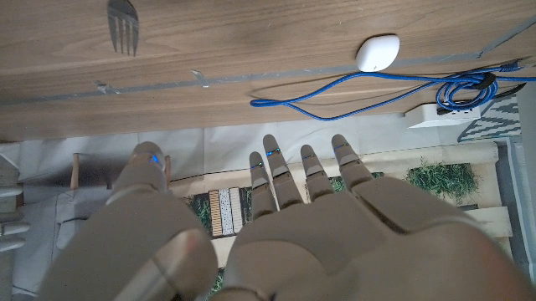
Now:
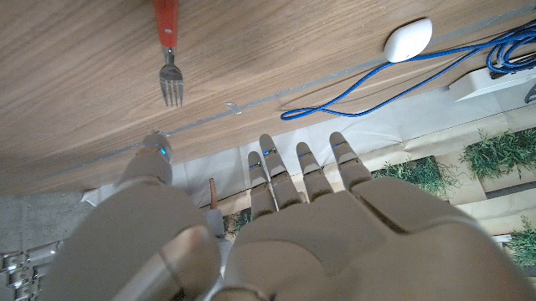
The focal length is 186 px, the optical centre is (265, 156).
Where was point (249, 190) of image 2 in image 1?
[207, 174]
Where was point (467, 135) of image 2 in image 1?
[412, 160]
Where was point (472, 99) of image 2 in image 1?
[420, 129]
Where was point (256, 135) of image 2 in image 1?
[225, 118]
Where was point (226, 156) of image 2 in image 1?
[188, 135]
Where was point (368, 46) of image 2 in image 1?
[343, 48]
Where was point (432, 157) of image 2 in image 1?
[381, 173]
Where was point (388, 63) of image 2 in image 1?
[358, 72]
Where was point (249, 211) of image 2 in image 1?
[203, 197]
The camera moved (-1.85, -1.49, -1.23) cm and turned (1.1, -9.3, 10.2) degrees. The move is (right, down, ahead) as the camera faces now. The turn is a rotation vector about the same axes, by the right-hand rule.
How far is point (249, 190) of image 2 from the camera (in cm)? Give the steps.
Match in image 1: (207, 174)
Lens distortion: small
Without the rotation = (207, 174) rotated by (-1.1, 9.3, -10.2) degrees = (243, 184)
Parallax in x = 243 - 249 = -6 px, too small to triangulate
Depth ~ 59.8 cm
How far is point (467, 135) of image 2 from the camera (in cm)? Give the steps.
Match in image 1: (412, 160)
Lens distortion: small
Without the rotation = (412, 160) rotated by (-1.1, 9.3, -10.2) degrees = (467, 131)
Parallax in y = 131 - 135 = -4 px, too small to triangulate
Depth ~ 50.5 cm
